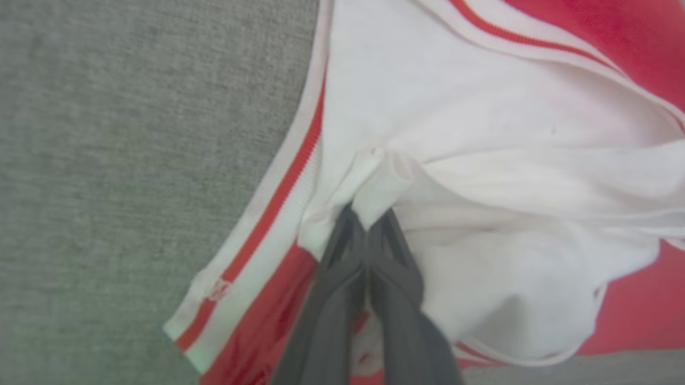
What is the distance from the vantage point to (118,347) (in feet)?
0.311

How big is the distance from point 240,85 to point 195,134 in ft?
0.056

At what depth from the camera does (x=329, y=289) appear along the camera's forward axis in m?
0.074

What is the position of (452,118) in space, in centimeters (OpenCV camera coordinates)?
(3.5, -2.4, 11.0)

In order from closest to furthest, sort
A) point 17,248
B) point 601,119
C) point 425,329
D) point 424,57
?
1. point 425,329
2. point 17,248
3. point 424,57
4. point 601,119

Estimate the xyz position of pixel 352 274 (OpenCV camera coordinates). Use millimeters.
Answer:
(2, 18, 78)

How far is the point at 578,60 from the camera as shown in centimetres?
11.9

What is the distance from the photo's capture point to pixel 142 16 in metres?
0.088

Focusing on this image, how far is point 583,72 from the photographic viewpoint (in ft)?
0.402

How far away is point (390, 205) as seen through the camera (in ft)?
0.314

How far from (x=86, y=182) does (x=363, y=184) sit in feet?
0.218

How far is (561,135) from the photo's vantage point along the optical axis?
0.123 m

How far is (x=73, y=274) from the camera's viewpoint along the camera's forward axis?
0.294 ft

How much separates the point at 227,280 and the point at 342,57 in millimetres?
69

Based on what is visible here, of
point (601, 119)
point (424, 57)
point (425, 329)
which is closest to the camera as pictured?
point (425, 329)

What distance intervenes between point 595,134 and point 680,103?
5.8 cm

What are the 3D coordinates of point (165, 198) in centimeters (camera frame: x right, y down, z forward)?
(-4.4, 0.1, 9.3)

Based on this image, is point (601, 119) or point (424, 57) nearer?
point (424, 57)

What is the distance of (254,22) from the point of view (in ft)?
0.315

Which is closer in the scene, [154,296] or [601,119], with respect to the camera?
[154,296]

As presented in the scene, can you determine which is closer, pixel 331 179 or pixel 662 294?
pixel 331 179

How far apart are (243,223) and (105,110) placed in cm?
4.1
